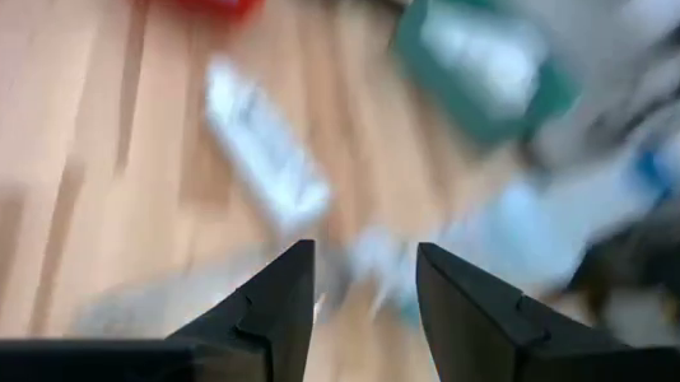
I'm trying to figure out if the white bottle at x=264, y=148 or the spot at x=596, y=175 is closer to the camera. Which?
Between the white bottle at x=264, y=148 and the spot at x=596, y=175, the one closer to the camera is the spot at x=596, y=175.
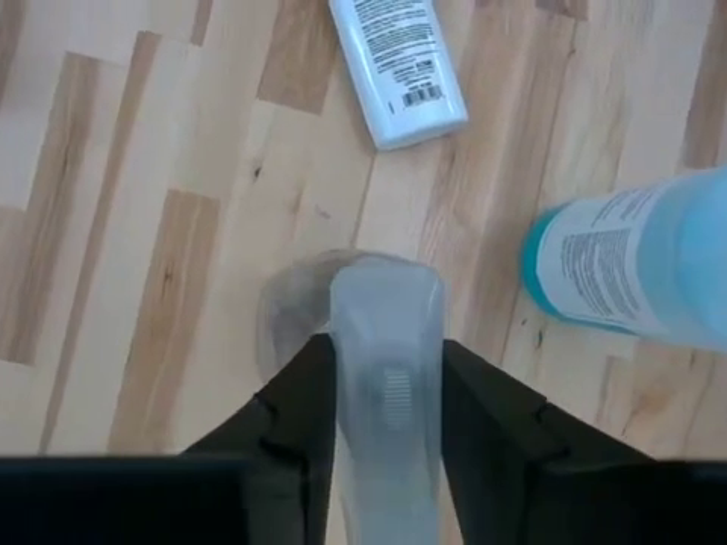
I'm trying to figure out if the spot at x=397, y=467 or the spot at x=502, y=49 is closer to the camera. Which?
Between the spot at x=397, y=467 and the spot at x=502, y=49, the one closer to the camera is the spot at x=397, y=467.
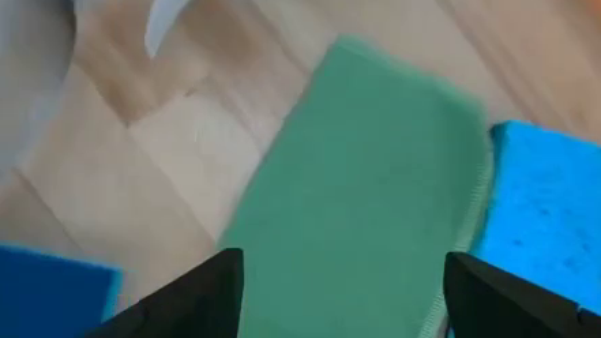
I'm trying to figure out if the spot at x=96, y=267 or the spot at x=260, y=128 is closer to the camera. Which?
Between the spot at x=96, y=267 and the spot at x=260, y=128, the one closer to the camera is the spot at x=96, y=267.
